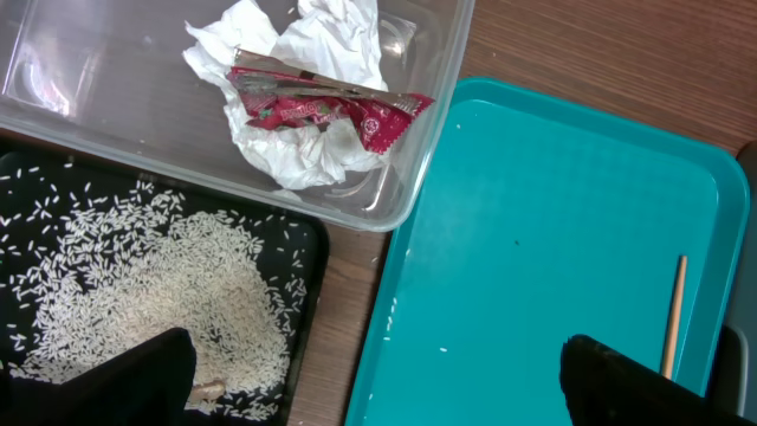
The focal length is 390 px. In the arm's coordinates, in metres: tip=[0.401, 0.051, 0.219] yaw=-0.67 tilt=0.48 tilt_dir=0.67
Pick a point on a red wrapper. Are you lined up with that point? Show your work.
Red wrapper: at (290, 101)
Where the gripper would land: (346, 258)
Gap right in the image ≈ -0.041 m
Gap up in the image ≈ 0.111 m
Image right, in the arm's axes = (cos(yaw), sin(yaw)) = (cos(-0.67), sin(-0.67)) = (0.784, -0.621)
Image up, in the arm's axes = (-sin(yaw), cos(yaw)) = (0.621, 0.784)
Move = gap right × image right + gap up × image up = -0.041 × (0.784, -0.621) + 0.111 × (0.621, 0.784) = (0.037, 0.112) m
Target = tip + move = (0.401, 0.051) + (0.037, 0.112) = (0.438, 0.163) m
Length of the move = √(0.037² + 0.112²) = 0.118 m
Lined up (within 0.02 m)? 0.118 ≥ 0.02, so no
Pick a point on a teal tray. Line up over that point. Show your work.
Teal tray: at (571, 197)
Where the gripper would land: (346, 258)
Gap right in the image ≈ 0.196 m
Gap up in the image ≈ 0.053 m
Image right, in the arm's axes = (cos(yaw), sin(yaw)) = (cos(-0.67), sin(-0.67)) = (0.784, -0.621)
Image up, in the arm's axes = (-sin(yaw), cos(yaw)) = (0.621, 0.784)
Move = gap right × image right + gap up × image up = 0.196 × (0.784, -0.621) + 0.053 × (0.621, 0.784) = (0.187, -0.080) m
Target = tip + move = (0.401, 0.051) + (0.187, -0.080) = (0.588, -0.029) m
Length of the move = √(0.187² + (-0.080)²) = 0.203 m
Already lined up (within 0.02 m)? 0.203 ≥ 0.02, so no
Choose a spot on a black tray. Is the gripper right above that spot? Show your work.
Black tray: at (111, 176)
Where the gripper would land: (346, 258)
Gap right in the image ≈ -0.181 m
Gap up in the image ≈ 0.063 m
Image right, in the arm's axes = (cos(yaw), sin(yaw)) = (cos(-0.67), sin(-0.67)) = (0.784, -0.621)
Image up, in the arm's axes = (-sin(yaw), cos(yaw)) = (0.621, 0.784)
Move = gap right × image right + gap up × image up = -0.181 × (0.784, -0.621) + 0.063 × (0.621, 0.784) = (-0.103, 0.162) m
Target = tip + move = (0.401, 0.051) + (-0.103, 0.162) = (0.298, 0.213) m
Length of the move = √((-0.103)² + 0.162²) = 0.192 m
Lined up (within 0.02 m)? 0.192 ≥ 0.02, so no
